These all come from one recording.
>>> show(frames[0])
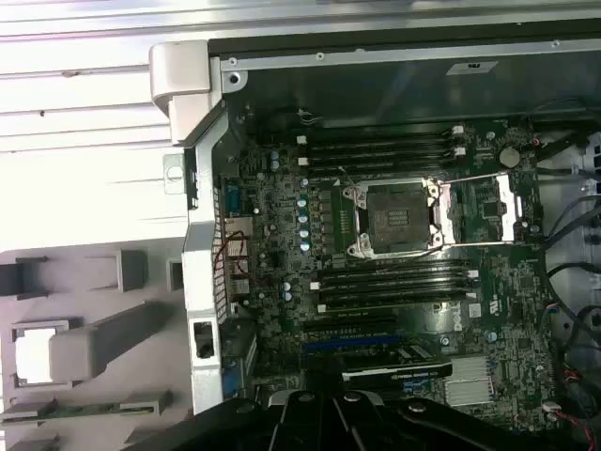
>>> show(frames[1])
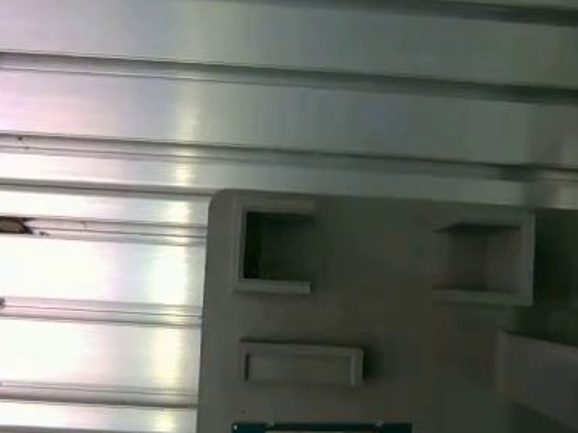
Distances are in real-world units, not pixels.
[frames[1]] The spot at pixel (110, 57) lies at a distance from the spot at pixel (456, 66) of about 7 in.
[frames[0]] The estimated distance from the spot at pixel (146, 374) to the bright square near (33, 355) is 4 in.
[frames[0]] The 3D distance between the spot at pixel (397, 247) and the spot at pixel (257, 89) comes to 8 in.
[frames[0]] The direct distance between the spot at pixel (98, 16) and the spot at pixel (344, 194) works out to 12 in.
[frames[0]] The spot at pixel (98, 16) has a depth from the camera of 15 in.
